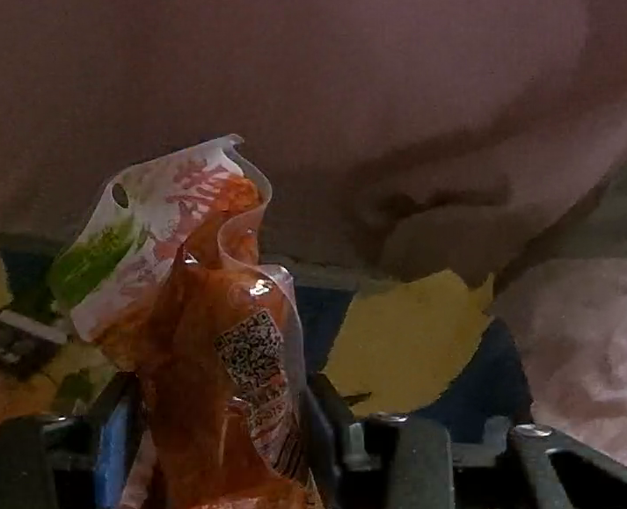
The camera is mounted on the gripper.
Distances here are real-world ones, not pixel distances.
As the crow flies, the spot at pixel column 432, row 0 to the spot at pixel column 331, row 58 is 3.7 in.
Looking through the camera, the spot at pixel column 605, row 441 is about 12.8 in away.
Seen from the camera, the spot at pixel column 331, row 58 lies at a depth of 20.0 in.
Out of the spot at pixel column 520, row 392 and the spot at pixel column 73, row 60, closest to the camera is the spot at pixel column 520, row 392.
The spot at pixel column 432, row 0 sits 18.8 in from the camera.
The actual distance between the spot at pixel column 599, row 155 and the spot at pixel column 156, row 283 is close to 15.4 in.
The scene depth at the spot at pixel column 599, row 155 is 17.4 in.
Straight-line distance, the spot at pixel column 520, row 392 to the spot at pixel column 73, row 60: 17.8 in.
